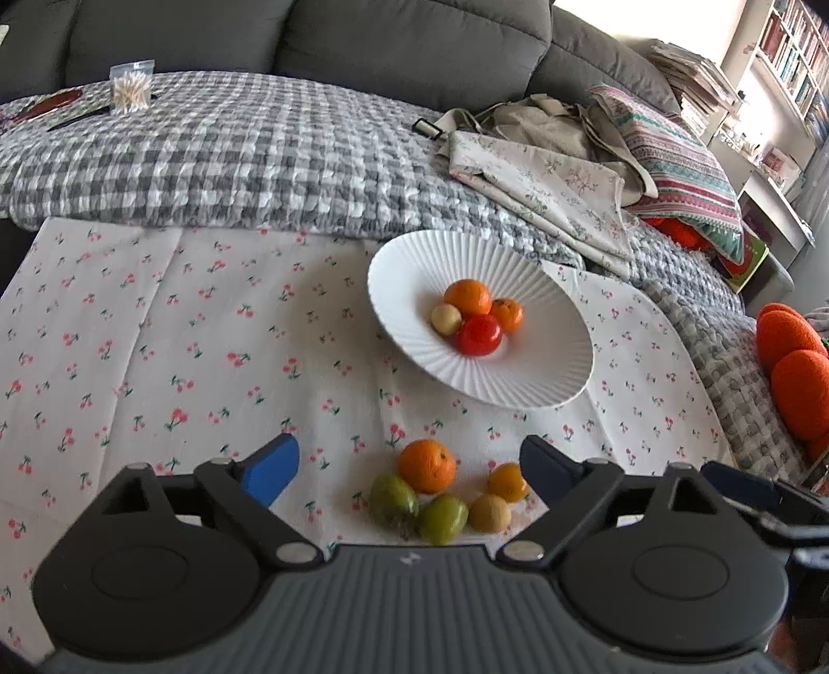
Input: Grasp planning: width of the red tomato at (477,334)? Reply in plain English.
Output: The real width of the red tomato at (477,334) is roughly 4.0 cm.
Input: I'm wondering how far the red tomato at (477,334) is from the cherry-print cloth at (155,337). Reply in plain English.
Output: Measured point to point, the cherry-print cloth at (155,337) and the red tomato at (477,334) are 26.1 cm apart.
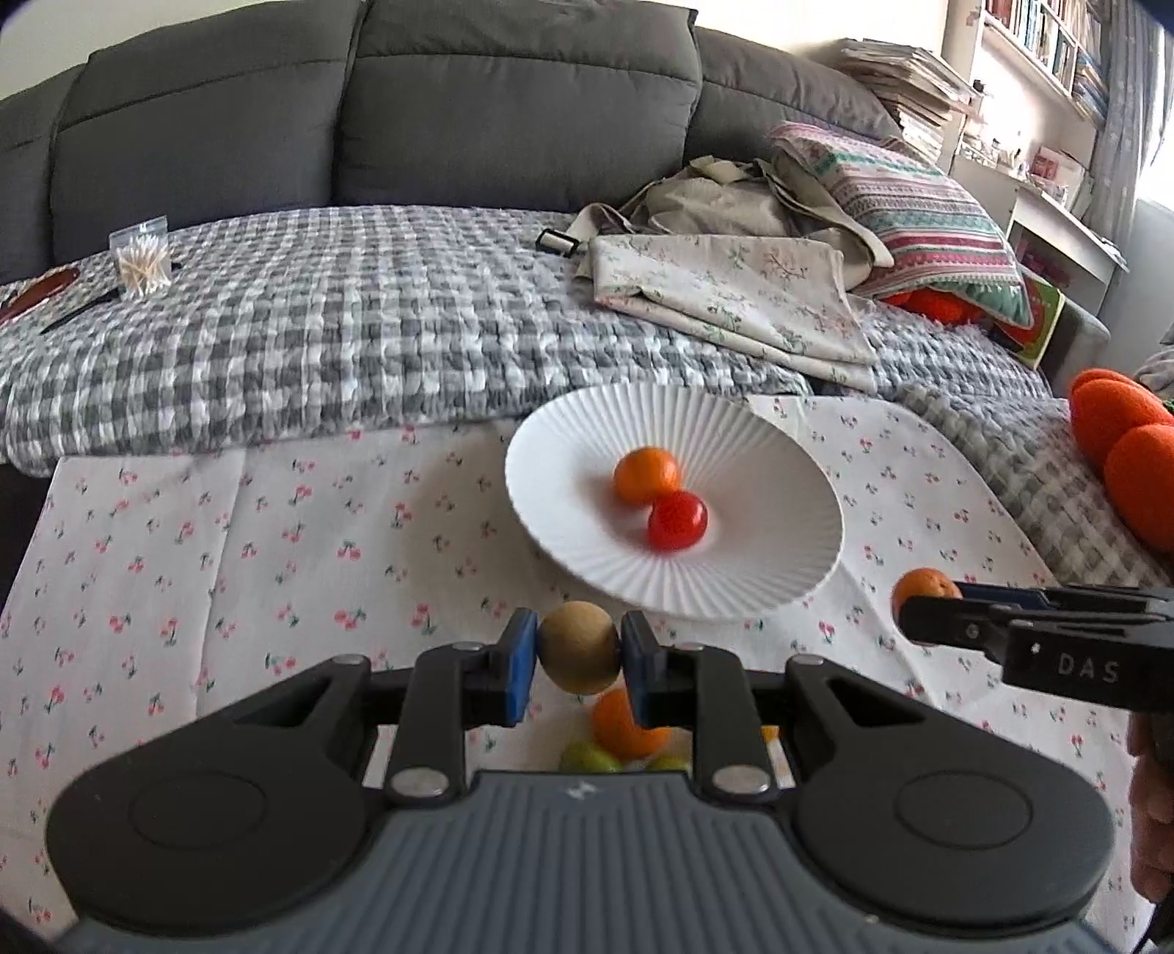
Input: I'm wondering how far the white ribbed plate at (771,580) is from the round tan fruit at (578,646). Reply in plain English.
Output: Measured point to point, the round tan fruit at (578,646) and the white ribbed plate at (771,580) are 19.3 cm apart.
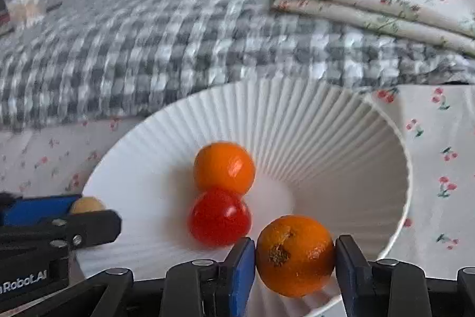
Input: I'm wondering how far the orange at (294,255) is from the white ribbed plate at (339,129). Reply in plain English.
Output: Measured point to point, the white ribbed plate at (339,129) and the orange at (294,255) are 15.8 cm apart.
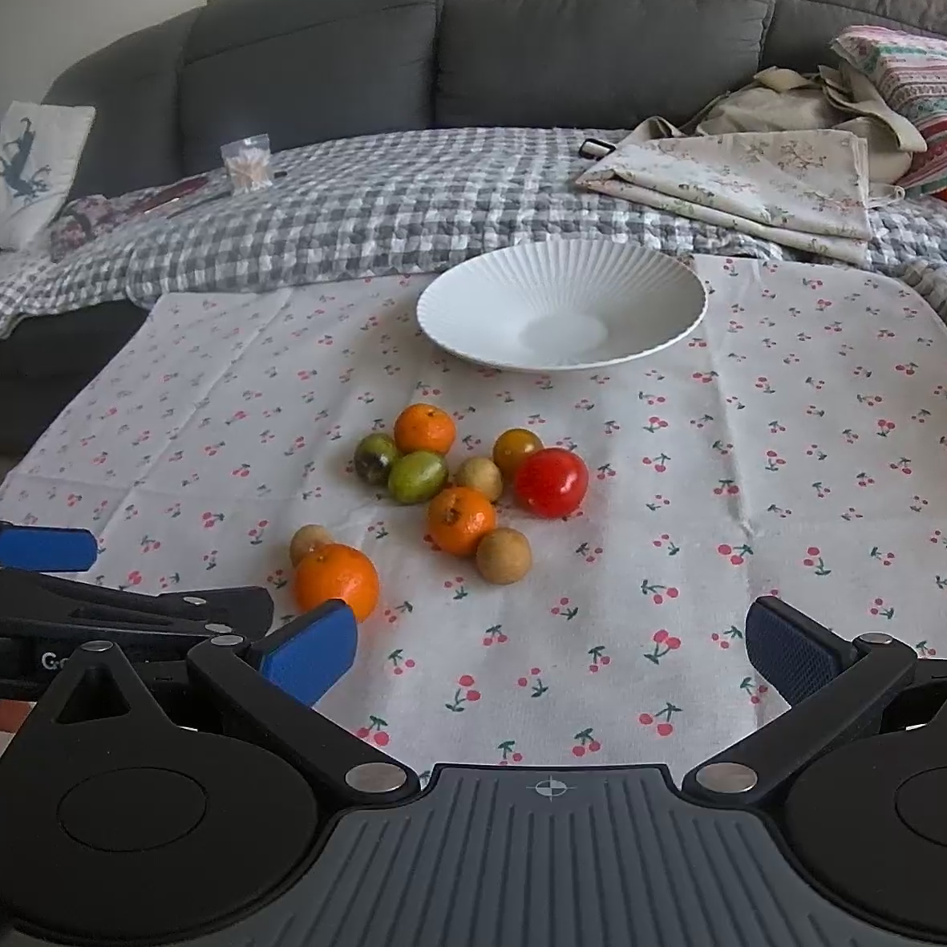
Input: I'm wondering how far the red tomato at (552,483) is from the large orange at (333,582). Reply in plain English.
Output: Measured point to point, the large orange at (333,582) and the red tomato at (552,483) are 12.0 cm apart.
